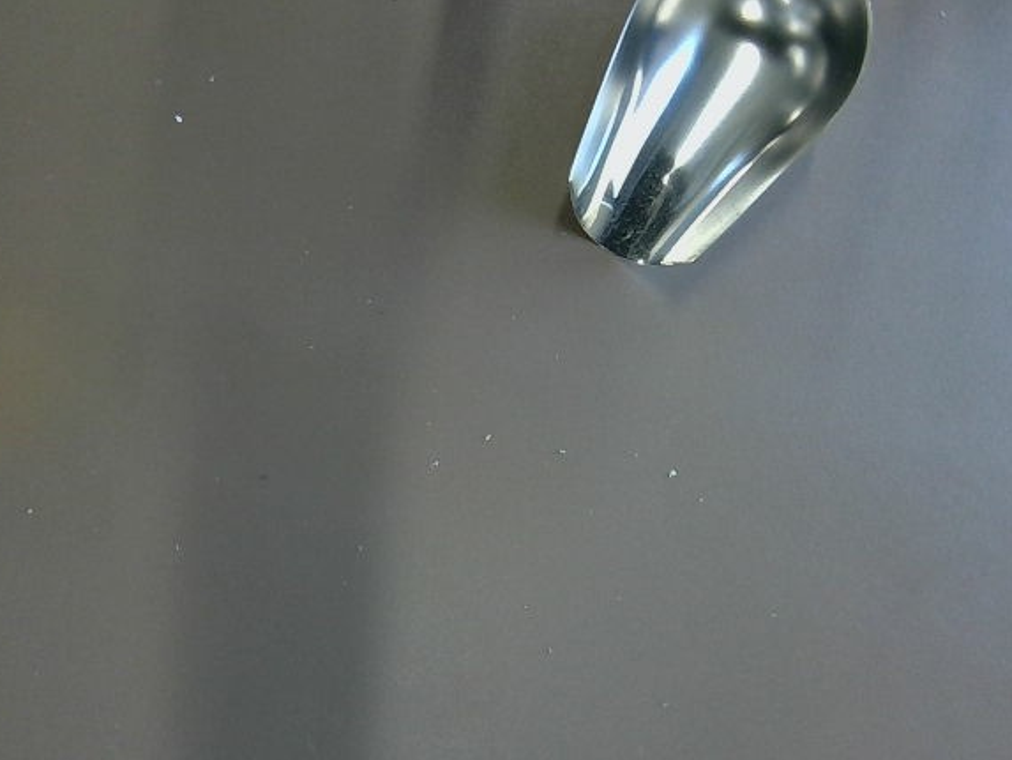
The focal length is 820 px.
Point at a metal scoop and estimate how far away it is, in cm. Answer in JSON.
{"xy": [735, 64], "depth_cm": 35.1}
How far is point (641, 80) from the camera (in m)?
0.35
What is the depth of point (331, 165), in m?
0.37
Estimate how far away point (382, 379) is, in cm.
37.4
